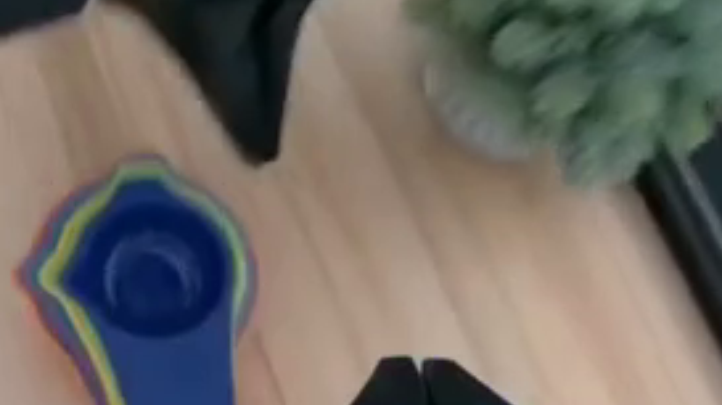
How far from the camera would you say pixel column 681, row 46 is?
Options: 0.145 m | 0.371 m | 0.232 m
Answer: 0.371 m
For the log: distance between pixel column 490, row 295 and pixel column 432, row 173?
Options: 0.068 m | 0.305 m | 0.645 m | 0.144 m
Answer: 0.068 m
Which lies at the greater depth: pixel column 17, row 250 or pixel column 490, row 295?
Options: pixel column 490, row 295 | pixel column 17, row 250
Answer: pixel column 490, row 295
From where this photo was taken, how far away is pixel column 334, row 141?
Options: 0.283 m | 0.425 m
Answer: 0.425 m
Please tell me the depth of pixel column 432, row 173 as seen from the camera.
Options: 0.219 m | 0.436 m
Answer: 0.436 m
